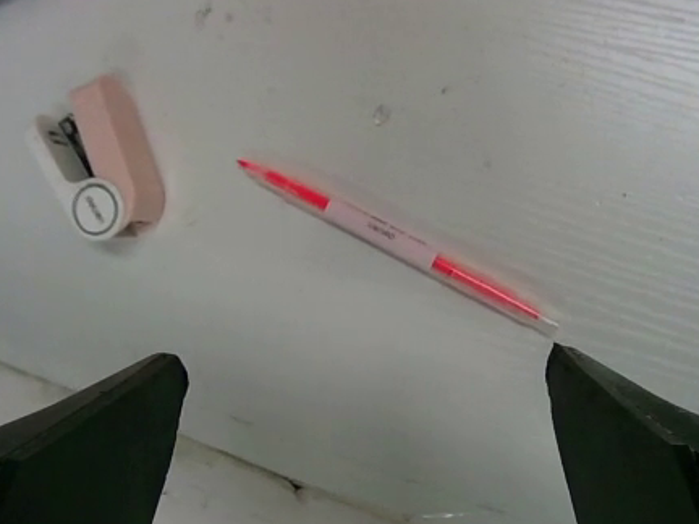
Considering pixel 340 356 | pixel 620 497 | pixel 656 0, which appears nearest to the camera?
pixel 620 497

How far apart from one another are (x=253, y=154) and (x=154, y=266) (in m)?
0.07

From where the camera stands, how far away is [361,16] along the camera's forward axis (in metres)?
0.26

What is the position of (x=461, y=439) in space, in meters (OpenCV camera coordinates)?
(0.046, 0.072, 0.256)

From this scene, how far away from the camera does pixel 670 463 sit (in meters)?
0.08

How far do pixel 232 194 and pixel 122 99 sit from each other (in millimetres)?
63

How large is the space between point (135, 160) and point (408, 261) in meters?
0.12

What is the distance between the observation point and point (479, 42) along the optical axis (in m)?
0.24

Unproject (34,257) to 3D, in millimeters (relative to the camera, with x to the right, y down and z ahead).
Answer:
(-148, -2, 308)

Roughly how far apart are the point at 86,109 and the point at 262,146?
0.07 meters

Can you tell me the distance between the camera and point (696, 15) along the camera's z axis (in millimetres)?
224

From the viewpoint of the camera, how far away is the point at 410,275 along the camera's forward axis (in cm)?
25.8

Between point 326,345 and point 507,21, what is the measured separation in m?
0.15

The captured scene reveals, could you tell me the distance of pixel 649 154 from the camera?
0.756 ft

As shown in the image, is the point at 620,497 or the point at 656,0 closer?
the point at 620,497

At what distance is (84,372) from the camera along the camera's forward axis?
304 millimetres

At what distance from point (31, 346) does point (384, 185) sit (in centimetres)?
18.8

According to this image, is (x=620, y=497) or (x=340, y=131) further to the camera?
(x=340, y=131)

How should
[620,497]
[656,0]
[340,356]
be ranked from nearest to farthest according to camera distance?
[620,497] < [656,0] < [340,356]

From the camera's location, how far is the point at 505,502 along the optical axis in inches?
9.92

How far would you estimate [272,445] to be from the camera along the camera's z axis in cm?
27.9

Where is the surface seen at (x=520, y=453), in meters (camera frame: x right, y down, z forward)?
(0.068, 0.077, 0.249)

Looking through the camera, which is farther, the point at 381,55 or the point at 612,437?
the point at 381,55
